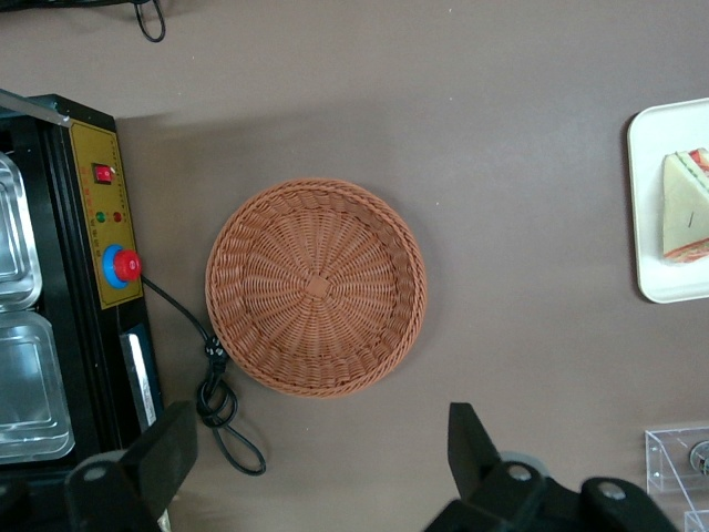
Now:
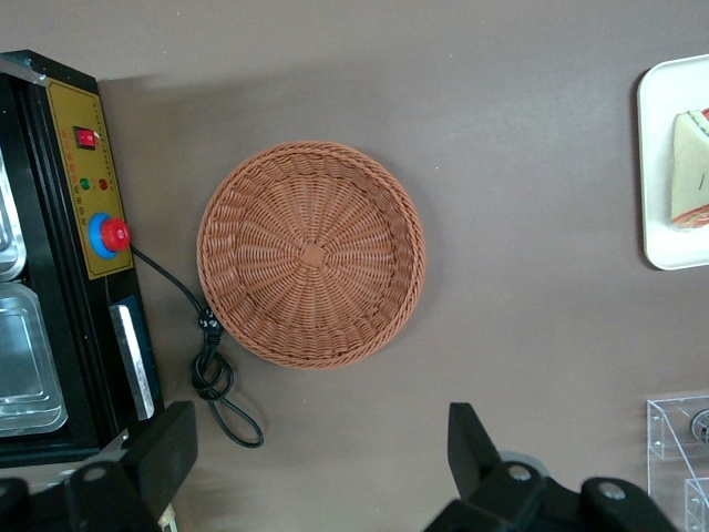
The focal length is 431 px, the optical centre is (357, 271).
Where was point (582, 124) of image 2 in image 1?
[575, 163]
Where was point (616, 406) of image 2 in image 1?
[615, 436]
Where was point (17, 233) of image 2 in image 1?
[34, 263]
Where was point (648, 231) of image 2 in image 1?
[641, 265]
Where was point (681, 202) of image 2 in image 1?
[672, 238]
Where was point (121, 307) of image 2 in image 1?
[131, 336]
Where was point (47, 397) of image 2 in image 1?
[55, 423]
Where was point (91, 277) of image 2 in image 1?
[103, 307]
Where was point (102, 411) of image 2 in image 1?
[109, 439]
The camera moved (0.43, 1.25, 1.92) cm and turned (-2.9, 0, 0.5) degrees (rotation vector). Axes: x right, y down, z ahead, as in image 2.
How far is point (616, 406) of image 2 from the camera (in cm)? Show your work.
Same point in image 1: (615, 436)
Lens distortion: small
Corrected for the turn = (615, 436) rotated by (2.9, 0, -0.5) degrees = (612, 409)
Shift in x = 612 - 616 = -4 px, too small to triangulate
Estimated depth ≈ 61.9 cm
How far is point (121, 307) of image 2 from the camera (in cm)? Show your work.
Same point in image 1: (131, 336)
Lens distortion: small
Corrected for the turn = (131, 336) rotated by (2.9, 0, -0.5) degrees = (133, 316)
Shift in x = 133 - 121 = 12 px
Pixels from centre = 133 - 357 = -224 px
Depth = (focal length · move right - pixels from centre · move ahead) / shift = (431 · 0.43 - (-224) · 1.92) / 12 = (185.33 - (-430.08)) / 12 = 615.41 / 12 = 51.3 cm
